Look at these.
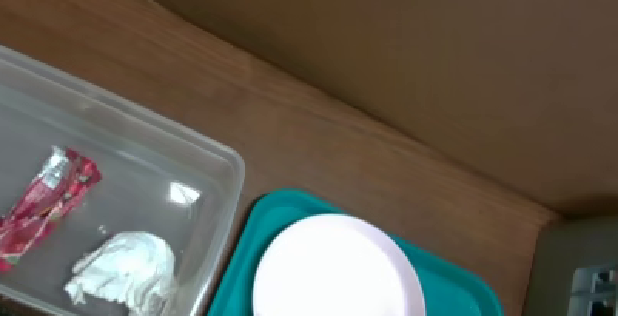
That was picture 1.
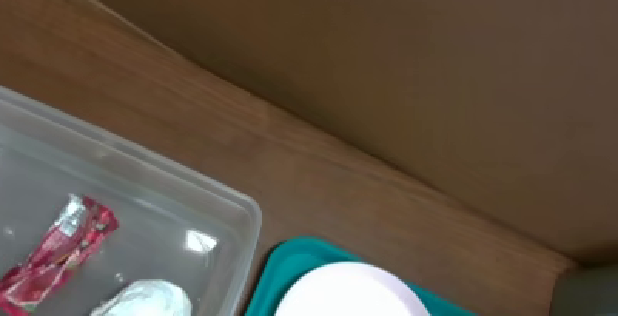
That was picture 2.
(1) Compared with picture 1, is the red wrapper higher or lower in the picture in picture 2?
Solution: lower
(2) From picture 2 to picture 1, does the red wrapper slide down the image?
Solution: no
